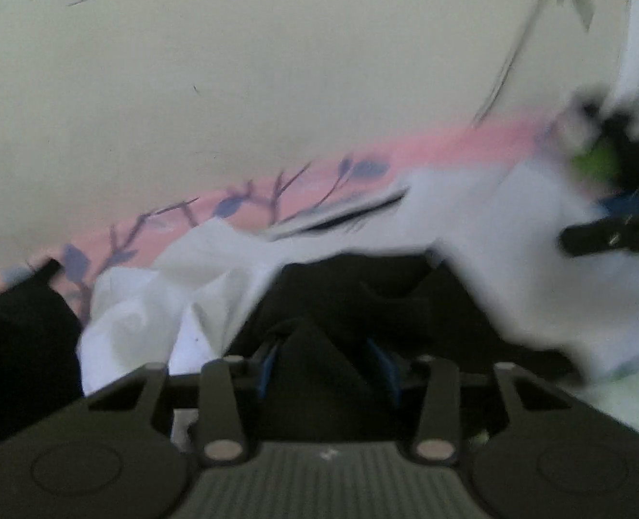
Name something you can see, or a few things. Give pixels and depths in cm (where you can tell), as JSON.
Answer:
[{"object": "pale wall", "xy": [272, 48], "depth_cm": 25.3}, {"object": "black garment", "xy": [330, 313]}]

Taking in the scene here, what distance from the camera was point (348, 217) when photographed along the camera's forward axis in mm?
288

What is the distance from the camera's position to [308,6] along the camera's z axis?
0.782 feet

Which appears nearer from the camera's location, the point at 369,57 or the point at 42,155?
the point at 42,155

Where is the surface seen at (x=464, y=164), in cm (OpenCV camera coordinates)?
(15.2, -10.1, 34.8)

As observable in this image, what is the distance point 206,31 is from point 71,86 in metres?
0.12

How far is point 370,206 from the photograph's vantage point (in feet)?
0.98

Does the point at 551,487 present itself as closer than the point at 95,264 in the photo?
Yes

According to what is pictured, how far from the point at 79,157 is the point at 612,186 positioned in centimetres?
48.2

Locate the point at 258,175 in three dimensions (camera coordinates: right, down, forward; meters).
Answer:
(-0.056, -0.076, 0.320)

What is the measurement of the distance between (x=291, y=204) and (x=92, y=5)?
241mm

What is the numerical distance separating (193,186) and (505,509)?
0.31 m

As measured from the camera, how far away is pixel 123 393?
7.8cm

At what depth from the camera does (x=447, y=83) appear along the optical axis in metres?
0.33

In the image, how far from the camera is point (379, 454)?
0.196ft

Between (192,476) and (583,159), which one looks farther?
(583,159)

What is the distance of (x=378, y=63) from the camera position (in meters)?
0.29

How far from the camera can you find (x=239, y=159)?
0.994 feet
